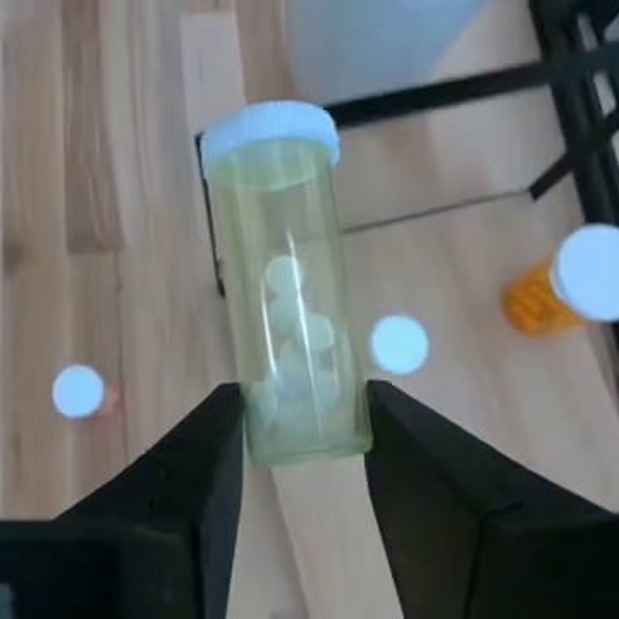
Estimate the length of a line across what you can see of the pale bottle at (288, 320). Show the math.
True span ≈ 6.4 cm
Opposite edges: (265, 104), (303, 461)
Span in pixels = √((303 − 265)² + (461 − 104)²) = 359 px
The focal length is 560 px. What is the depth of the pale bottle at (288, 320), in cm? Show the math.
Distance = focal length × true span / span in pixels = 560 × 6.4 / 359 = 10.0 cm
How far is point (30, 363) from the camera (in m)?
0.36
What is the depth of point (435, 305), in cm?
32.5
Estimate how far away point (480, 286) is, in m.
0.33
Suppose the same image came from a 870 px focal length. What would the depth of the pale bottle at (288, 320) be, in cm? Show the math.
Distance = focal length × true span / span in pixels = 870 × 6.4 / 359 = 15.5 cm
